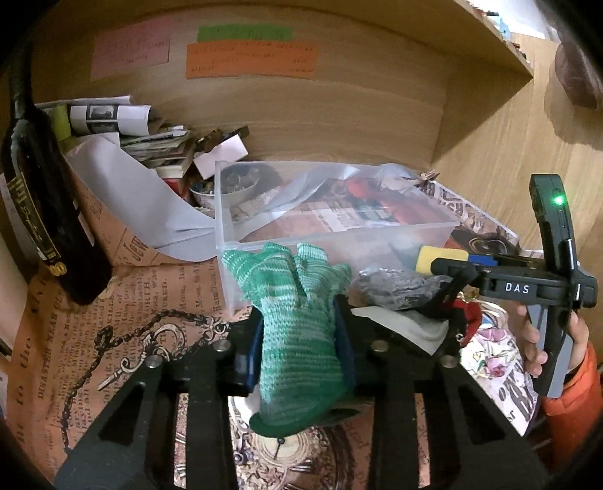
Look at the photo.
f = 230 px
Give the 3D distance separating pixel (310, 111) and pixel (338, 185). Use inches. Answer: 5.6 inches
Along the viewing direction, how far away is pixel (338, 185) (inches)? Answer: 13.5 inches
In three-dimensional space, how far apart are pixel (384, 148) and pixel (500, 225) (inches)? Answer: 11.2 inches
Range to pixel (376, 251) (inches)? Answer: 7.8 inches
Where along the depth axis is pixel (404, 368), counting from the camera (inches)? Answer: 2.6 inches
